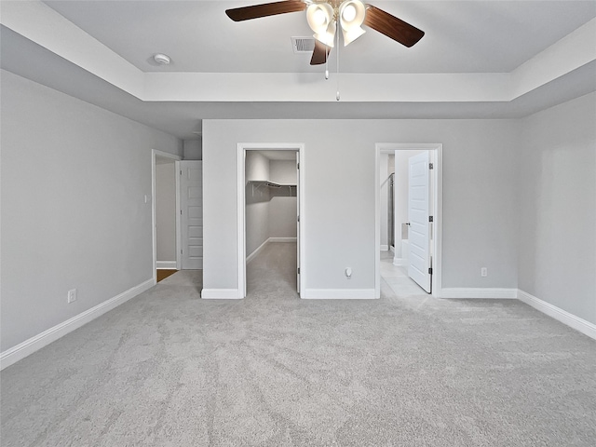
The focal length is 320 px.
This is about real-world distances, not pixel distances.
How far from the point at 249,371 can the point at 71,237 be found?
226 centimetres

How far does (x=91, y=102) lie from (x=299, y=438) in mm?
3693

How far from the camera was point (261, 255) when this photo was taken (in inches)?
293

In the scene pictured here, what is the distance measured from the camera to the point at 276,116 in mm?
3922

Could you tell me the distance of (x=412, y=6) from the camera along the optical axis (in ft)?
6.91

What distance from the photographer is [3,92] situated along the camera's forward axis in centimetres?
248

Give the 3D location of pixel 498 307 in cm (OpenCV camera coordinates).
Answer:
(237, 99, 375)

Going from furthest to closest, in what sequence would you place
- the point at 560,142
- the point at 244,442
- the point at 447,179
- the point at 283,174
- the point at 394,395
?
the point at 283,174
the point at 447,179
the point at 560,142
the point at 394,395
the point at 244,442

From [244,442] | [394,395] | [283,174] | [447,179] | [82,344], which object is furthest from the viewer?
[283,174]

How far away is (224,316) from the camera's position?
3.52 metres

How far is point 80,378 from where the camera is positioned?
7.51 ft

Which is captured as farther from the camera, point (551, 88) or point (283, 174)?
point (283, 174)

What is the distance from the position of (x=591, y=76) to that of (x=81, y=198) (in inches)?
190

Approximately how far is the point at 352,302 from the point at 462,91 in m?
2.65

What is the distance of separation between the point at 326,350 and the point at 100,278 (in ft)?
8.76

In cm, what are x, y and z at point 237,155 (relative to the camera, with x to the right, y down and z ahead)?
(-77, -86, 407)

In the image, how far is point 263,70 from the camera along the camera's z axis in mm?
3172

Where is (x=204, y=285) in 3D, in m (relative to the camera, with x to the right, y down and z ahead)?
(-1.23, 0.81, 4.17)

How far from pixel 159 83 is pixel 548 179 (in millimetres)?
4311

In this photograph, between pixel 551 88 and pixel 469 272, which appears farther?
pixel 469 272

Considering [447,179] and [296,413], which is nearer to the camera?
[296,413]

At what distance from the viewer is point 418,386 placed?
7.13 feet

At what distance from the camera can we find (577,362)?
2496 mm
